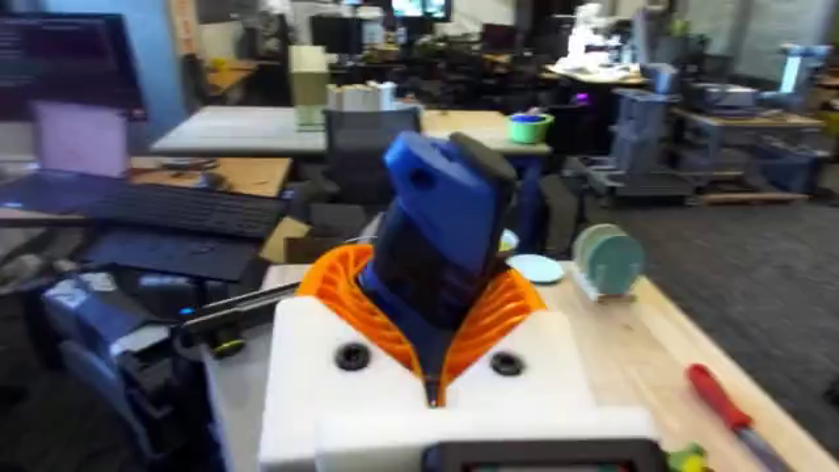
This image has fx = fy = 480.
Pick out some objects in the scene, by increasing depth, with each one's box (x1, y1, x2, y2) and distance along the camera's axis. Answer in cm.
red screwdriver: [687, 364, 792, 472]; 67.1 cm
light blue plate: [506, 254, 564, 283]; 100.2 cm
black keyboard: [79, 184, 284, 239]; 110.9 cm
black monitor: [0, 13, 144, 121]; 164.2 cm
black office chair: [324, 108, 421, 206]; 219.8 cm
green bowl: [509, 114, 553, 144]; 257.7 cm
black office chair: [181, 54, 223, 111]; 315.0 cm
black office chair: [536, 174, 590, 260]; 371.9 cm
black monitor: [309, 16, 363, 55]; 449.1 cm
black monitor: [401, 17, 434, 41]; 492.4 cm
black monitor: [481, 24, 518, 52]; 501.5 cm

